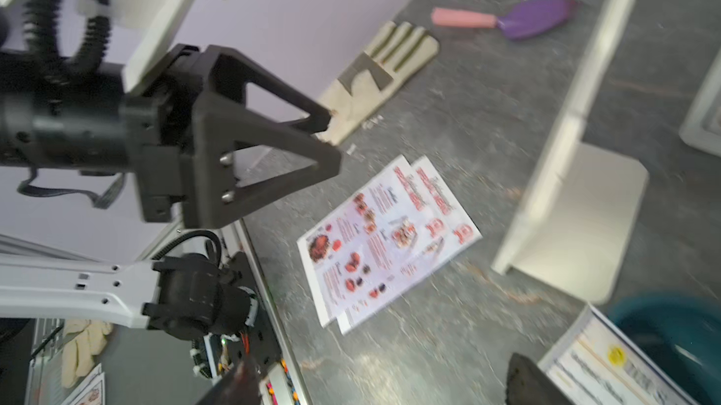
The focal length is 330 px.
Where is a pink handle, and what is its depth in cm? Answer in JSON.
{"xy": [449, 18], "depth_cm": 53.2}
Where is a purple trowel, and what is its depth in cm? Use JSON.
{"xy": [541, 14], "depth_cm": 47.8}
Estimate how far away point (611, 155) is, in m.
0.357
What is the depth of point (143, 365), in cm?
56.0
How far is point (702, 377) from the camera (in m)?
0.255
